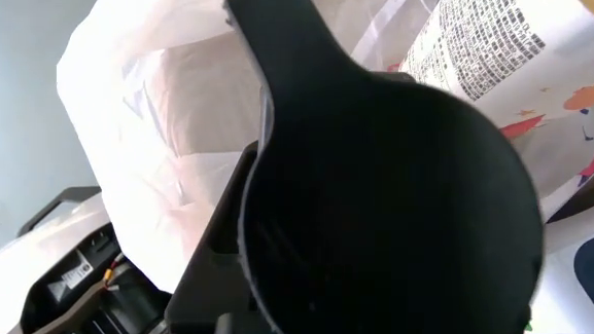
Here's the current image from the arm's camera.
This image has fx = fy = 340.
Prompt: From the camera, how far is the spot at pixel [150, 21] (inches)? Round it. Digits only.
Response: 7

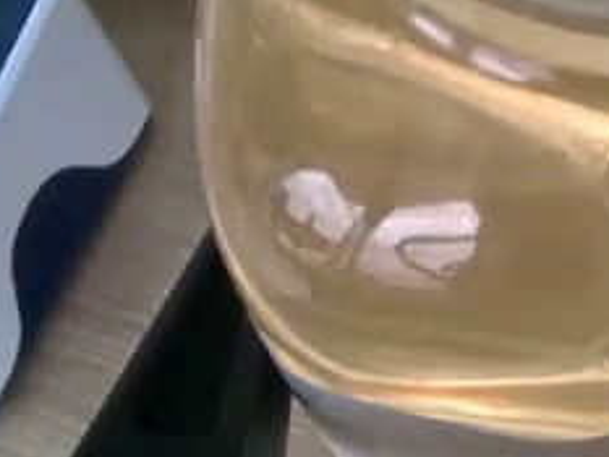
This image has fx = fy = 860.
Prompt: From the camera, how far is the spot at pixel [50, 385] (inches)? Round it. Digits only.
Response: 9

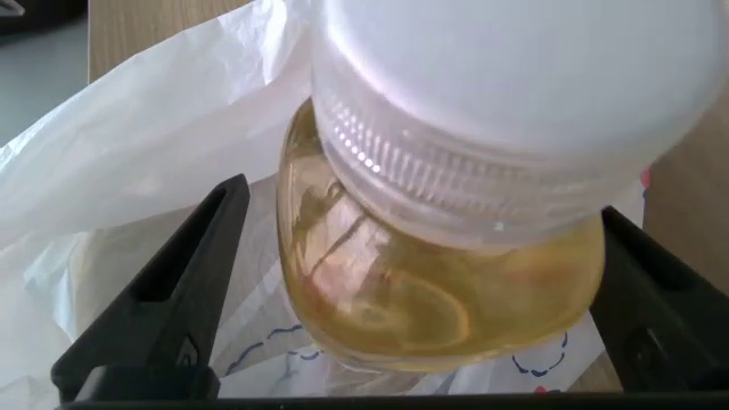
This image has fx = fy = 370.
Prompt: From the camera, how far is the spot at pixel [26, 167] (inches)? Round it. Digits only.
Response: 6

